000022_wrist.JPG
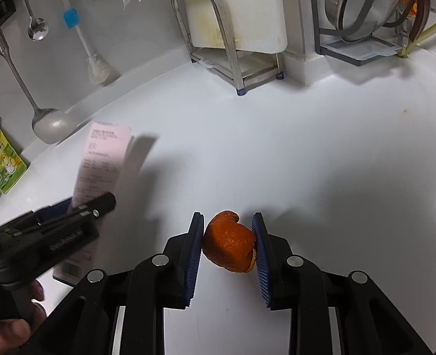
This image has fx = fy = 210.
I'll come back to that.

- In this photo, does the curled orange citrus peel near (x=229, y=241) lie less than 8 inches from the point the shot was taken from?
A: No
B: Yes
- B
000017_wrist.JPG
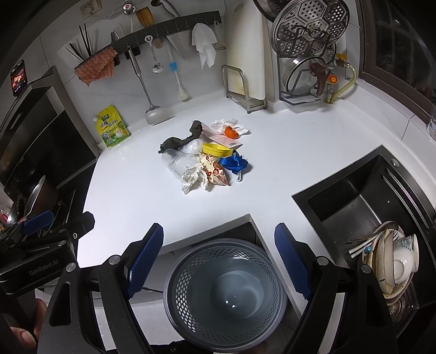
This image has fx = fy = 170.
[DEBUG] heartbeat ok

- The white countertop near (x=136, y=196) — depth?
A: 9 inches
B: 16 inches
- B
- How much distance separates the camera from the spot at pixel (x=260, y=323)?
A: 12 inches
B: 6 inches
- A
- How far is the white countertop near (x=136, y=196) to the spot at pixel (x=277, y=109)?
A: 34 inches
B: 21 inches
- B
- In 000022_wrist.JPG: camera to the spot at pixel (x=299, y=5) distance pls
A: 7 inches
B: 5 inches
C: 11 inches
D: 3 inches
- A
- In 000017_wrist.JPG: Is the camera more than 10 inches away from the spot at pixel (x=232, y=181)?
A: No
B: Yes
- B
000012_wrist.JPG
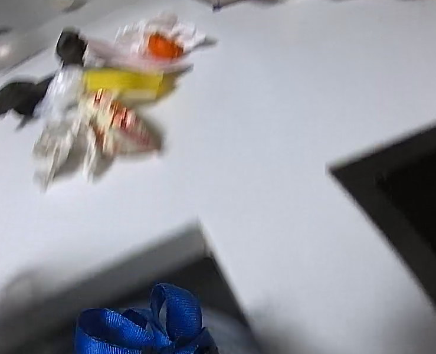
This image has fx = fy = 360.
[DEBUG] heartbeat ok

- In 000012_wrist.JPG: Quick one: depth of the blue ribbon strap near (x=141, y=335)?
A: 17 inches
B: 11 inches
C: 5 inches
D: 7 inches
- C
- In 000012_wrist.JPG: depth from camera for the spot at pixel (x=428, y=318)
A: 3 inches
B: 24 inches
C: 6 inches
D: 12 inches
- C
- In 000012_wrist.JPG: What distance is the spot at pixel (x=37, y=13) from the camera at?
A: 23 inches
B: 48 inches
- A
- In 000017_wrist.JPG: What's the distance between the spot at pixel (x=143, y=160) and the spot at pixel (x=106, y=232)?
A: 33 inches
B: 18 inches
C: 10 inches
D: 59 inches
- C
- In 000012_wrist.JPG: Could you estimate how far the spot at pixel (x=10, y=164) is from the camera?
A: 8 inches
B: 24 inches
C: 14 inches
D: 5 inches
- C
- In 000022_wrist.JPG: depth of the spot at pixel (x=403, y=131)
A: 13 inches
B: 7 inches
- B
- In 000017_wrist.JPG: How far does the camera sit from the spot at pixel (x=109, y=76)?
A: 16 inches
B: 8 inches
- A
